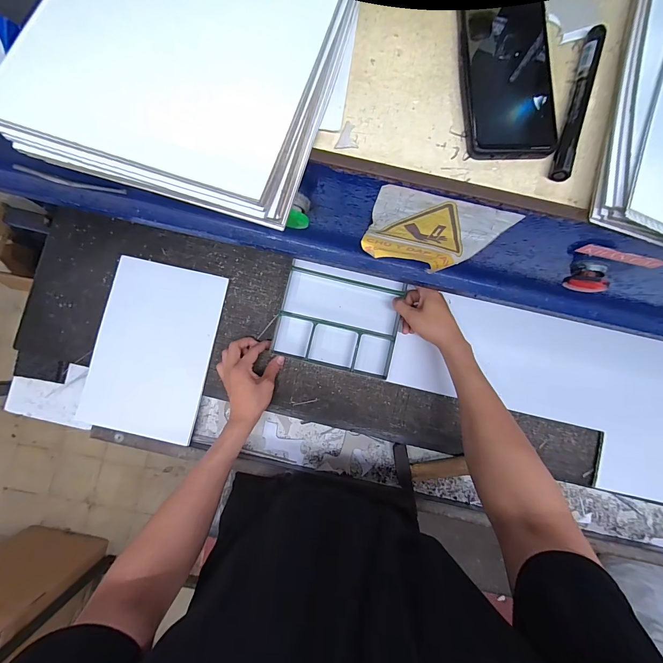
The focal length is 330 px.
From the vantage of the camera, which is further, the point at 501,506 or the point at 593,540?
the point at 593,540

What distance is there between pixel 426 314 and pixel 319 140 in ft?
1.036

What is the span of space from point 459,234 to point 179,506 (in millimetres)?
462

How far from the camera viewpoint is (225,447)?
481 millimetres

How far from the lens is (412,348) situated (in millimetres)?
575

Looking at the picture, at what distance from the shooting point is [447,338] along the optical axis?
1.604 ft

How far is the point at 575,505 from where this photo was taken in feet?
1.958

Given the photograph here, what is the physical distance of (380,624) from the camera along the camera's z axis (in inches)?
9.02

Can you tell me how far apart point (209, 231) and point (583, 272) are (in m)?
0.469

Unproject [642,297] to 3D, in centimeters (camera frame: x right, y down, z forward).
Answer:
(38.0, -4.2, 40.1)

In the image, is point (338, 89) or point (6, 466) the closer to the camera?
point (338, 89)

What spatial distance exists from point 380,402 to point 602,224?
403 millimetres

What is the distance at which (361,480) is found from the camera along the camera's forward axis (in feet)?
1.945

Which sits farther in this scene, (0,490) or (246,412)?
(0,490)

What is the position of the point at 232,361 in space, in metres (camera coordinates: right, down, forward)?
(-0.163, 0.049, 0.542)

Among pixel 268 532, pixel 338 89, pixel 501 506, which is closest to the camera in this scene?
pixel 338 89

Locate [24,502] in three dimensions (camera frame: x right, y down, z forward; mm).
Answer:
(-1352, 756, 1450)

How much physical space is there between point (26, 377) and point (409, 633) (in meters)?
0.720

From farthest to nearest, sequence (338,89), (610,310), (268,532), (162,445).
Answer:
(162,445)
(610,310)
(268,532)
(338,89)

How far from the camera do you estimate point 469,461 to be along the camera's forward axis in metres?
0.428

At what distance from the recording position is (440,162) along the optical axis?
287 mm

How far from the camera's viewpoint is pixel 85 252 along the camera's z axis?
60.3 centimetres

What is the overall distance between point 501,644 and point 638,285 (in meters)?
0.380
